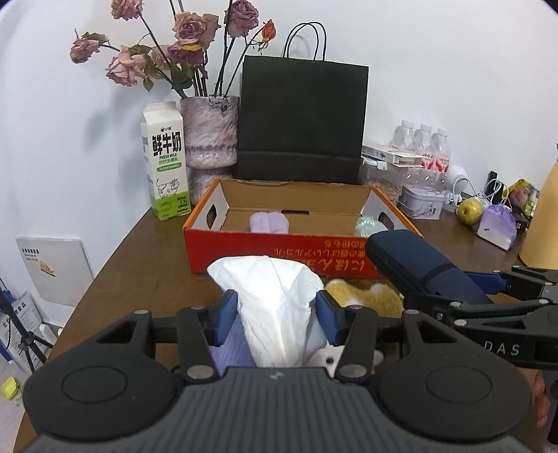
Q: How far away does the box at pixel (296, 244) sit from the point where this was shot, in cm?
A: 32.2
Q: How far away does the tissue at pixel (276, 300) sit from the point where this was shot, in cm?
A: 14.1
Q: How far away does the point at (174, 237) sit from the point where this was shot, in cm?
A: 43.5
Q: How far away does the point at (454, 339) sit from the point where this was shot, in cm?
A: 6.7
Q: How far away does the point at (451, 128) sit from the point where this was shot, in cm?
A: 59.0
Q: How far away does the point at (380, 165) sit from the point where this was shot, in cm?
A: 50.7
